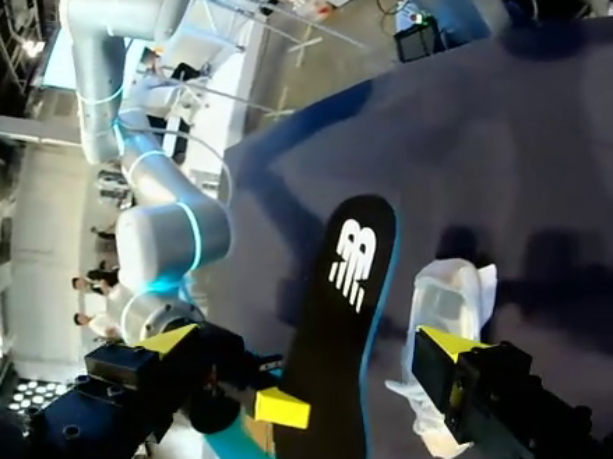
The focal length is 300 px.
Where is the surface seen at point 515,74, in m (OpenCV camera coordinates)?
(0.303, -0.221, 0.303)

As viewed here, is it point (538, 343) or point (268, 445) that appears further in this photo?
point (268, 445)

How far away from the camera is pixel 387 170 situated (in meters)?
0.484

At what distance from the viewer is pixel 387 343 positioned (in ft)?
1.464

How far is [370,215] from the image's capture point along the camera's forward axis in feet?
0.647

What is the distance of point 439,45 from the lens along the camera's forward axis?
875 mm

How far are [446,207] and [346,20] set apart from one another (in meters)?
2.009

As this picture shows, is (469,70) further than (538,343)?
Yes

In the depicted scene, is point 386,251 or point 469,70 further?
point 469,70

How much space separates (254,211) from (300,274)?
27.2 cm

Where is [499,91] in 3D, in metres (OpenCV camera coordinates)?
(0.281, -0.199, 0.328)

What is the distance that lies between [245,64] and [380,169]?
2.810 meters

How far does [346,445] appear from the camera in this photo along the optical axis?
0.517 ft

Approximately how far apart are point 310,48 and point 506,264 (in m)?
2.289

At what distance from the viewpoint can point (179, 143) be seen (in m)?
3.561

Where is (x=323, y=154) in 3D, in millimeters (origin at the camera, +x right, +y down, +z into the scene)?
(36, -161, 618)

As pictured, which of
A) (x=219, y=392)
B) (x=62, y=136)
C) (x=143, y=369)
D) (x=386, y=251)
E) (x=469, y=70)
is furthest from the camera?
(x=62, y=136)

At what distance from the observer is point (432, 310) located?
33.3 centimetres

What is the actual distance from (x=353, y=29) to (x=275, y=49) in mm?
1104

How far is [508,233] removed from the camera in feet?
1.043

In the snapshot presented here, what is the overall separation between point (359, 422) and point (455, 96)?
0.448 metres

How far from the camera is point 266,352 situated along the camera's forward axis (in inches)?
27.87

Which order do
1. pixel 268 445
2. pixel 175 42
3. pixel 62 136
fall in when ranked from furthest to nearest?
pixel 62 136 > pixel 175 42 > pixel 268 445
